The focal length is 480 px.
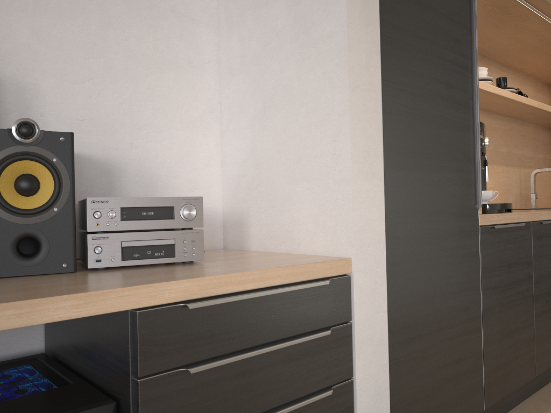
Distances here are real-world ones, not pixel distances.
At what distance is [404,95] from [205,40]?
733 mm

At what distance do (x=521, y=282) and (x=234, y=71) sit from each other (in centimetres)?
148

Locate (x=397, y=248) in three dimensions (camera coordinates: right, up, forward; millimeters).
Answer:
(366, -127, 1435)

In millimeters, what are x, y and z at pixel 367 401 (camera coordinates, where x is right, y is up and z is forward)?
(253, -539, 1315)

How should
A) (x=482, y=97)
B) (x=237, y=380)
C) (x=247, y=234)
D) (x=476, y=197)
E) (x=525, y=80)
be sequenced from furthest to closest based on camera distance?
(x=525, y=80) > (x=482, y=97) > (x=476, y=197) > (x=247, y=234) > (x=237, y=380)

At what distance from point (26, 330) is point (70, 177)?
492 mm

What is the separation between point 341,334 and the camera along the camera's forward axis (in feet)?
4.13

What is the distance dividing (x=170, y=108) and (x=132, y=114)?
141 millimetres

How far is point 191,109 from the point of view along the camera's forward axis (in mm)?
1662

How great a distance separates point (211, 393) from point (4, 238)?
56cm

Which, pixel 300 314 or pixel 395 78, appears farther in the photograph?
pixel 395 78

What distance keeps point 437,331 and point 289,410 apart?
689 millimetres

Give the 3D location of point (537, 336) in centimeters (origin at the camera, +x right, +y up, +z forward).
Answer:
(118, -58, 214)

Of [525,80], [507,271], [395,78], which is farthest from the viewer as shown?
[525,80]

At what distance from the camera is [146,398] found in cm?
89

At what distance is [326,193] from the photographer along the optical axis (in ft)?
4.46

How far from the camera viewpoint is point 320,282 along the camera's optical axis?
3.90 feet

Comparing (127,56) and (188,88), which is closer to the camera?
(127,56)

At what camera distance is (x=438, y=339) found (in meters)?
1.58

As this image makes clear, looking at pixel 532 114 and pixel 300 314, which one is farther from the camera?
pixel 532 114

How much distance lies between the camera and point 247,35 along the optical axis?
5.31 ft

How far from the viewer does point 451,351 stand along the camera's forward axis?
163cm

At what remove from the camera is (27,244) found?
1.28 meters
